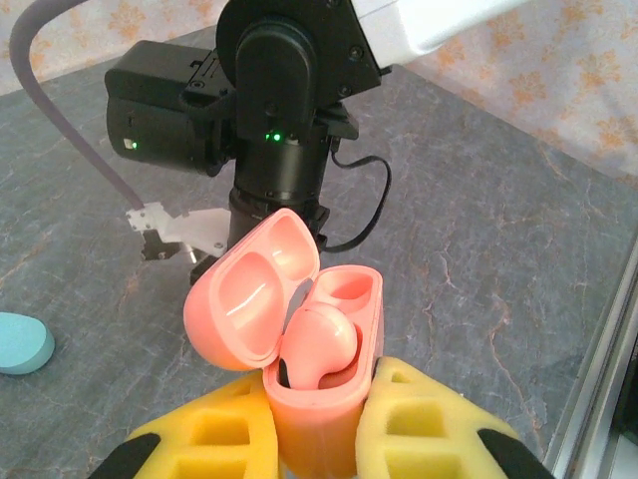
far object the spot at (65, 197) vs the spot at (121, 347) = the spot at (65, 197)
distance from camera to the spot at (440, 285) = 402 mm
the spot at (180, 360) camera distance = 322 mm
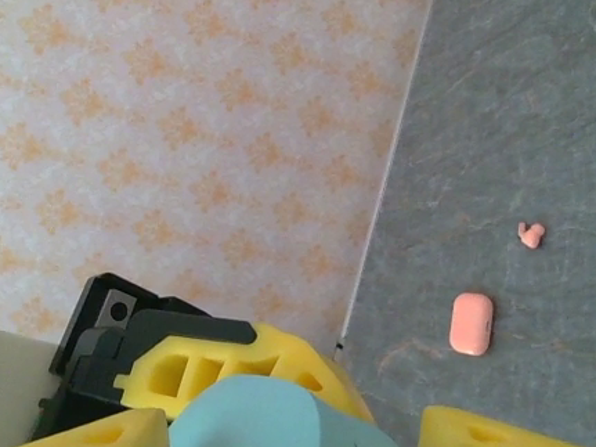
far object the spot at (159, 406) vs the spot at (368, 50) = the spot at (368, 50)
distance from camera to the spot at (450, 137) = 644 mm
the spot at (339, 285) camera distance = 853 mm
